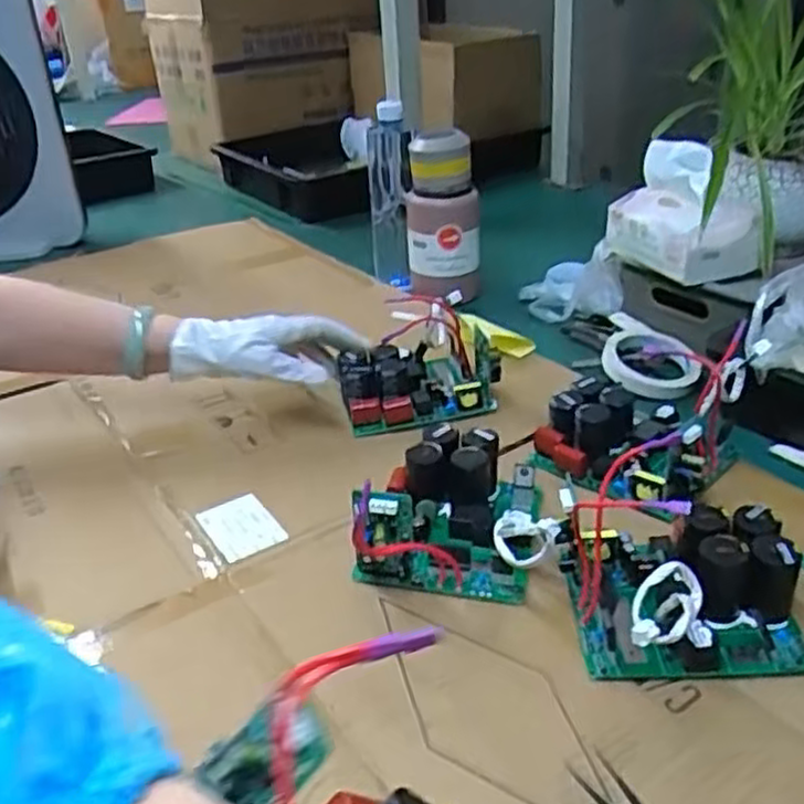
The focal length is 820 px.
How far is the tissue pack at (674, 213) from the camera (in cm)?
85.8
